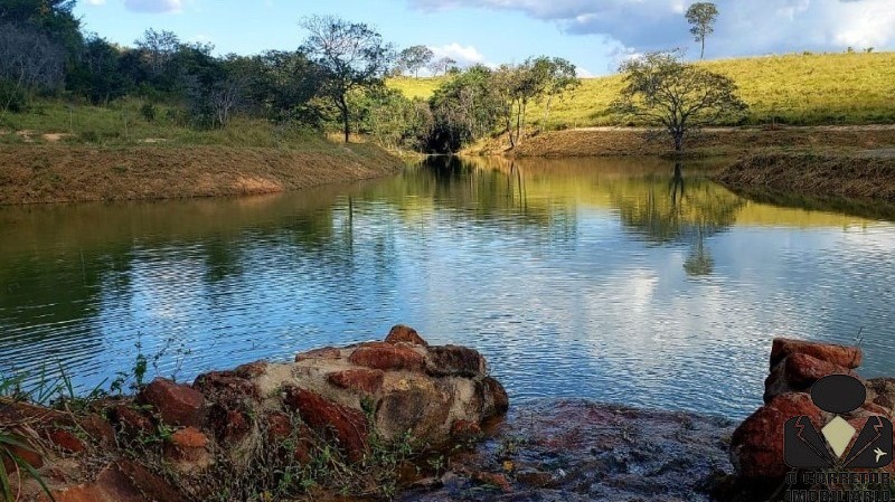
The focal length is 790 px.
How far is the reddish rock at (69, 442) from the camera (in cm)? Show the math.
Edges: (49, 431), (84, 450)
Physical span ≈ 29.8 cm
Apparent span = √((84 - 49)² + (450 - 431)²) = 40 px
Depth = focal length × physical span / apparent span = 790 × 29.8 / 40 = 588.5 cm
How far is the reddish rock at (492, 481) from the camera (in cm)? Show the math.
Edges: (472, 473), (512, 488)
Physical span ≈ 37.2 cm
Apparent span = √((512 - 472)² + (488 - 473)²) = 43 px
Depth = focal length × physical span / apparent span = 790 × 37.2 / 43 = 683.4 cm
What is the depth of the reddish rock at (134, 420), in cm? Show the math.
Edges: (112, 407), (151, 432)
Physical span ≈ 37.6 cm
Apparent span = √((151 - 112)² + (432 - 407)²) = 46 px
Depth = focal length × physical span / apparent span = 790 × 37.6 / 46 = 645.7 cm
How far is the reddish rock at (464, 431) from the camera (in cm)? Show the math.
Edges: (450, 430), (481, 430)
Physical span ≈ 32.1 cm
Apparent span = 481 - 450 = 31 px
Depth = focal length × physical span / apparent span = 790 × 32.1 / 31 = 818.0 cm
